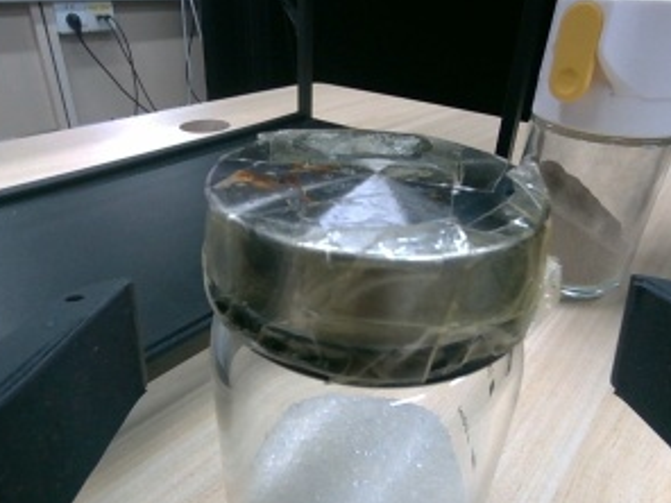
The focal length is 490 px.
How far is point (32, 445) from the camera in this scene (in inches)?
2.38

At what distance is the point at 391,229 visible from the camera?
2.50 inches

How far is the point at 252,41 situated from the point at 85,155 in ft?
4.00

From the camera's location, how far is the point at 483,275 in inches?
2.42

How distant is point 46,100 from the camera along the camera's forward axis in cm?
147.7

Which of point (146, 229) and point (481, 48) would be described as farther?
point (481, 48)

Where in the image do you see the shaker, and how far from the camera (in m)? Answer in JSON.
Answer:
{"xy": [610, 130], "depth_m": 0.190}

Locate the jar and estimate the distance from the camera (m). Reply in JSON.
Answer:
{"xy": [368, 325], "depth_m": 0.061}

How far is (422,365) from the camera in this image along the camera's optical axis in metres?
0.07

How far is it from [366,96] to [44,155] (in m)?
0.37

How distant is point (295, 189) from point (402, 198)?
1.6 centimetres

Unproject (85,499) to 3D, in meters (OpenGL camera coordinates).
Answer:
(-0.075, -0.074, -0.146)

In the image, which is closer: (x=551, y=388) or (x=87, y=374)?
(x=87, y=374)

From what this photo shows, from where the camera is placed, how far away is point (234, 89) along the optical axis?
1.62 meters

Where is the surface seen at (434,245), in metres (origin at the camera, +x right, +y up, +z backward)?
(0.012, 0.001, -0.061)

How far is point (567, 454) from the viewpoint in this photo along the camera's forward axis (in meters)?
0.16

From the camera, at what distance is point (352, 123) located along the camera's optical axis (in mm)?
512

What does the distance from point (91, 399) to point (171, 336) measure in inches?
4.39

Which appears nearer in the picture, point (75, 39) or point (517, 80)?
point (517, 80)
